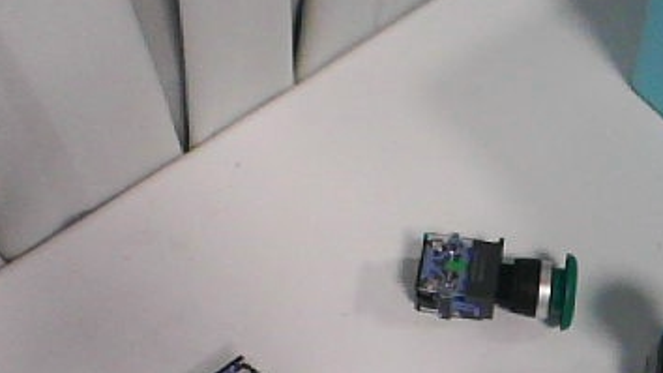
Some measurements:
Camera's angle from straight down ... 30 degrees
